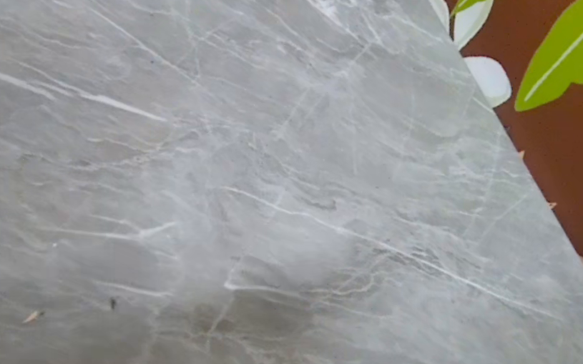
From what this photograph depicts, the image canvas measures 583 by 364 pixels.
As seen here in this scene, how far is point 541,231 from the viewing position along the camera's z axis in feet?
0.783

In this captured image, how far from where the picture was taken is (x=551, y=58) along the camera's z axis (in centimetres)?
30.6

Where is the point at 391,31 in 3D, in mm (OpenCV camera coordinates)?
(51, -73, 265)

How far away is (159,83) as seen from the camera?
0.635 feet

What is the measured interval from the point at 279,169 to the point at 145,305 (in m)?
0.075

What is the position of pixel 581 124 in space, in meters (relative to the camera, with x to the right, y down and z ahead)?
(0.166, -0.029, 0.297)

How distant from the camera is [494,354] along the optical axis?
196mm

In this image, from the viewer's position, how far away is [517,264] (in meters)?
0.224

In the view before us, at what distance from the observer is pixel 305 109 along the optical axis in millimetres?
217

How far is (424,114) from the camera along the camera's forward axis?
24.5 centimetres

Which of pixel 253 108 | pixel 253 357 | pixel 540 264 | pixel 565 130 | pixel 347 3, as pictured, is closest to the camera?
pixel 253 357

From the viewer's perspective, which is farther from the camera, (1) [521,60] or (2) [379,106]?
(1) [521,60]

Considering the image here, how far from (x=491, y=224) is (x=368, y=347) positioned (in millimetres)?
90

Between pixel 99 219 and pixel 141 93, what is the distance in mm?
54

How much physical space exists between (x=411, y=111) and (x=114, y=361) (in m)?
0.172

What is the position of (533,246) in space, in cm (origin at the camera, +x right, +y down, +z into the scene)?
(11.1, 2.9, 23.2)

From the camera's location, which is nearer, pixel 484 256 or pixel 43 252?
pixel 43 252

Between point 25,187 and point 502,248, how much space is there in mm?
198

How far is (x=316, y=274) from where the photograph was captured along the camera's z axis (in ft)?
0.596

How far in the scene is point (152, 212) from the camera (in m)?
0.167

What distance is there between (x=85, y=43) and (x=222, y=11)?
0.066 metres

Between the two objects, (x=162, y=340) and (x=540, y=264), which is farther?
(x=540, y=264)

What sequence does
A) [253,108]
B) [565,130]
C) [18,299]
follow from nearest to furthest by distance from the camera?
1. [18,299]
2. [253,108]
3. [565,130]
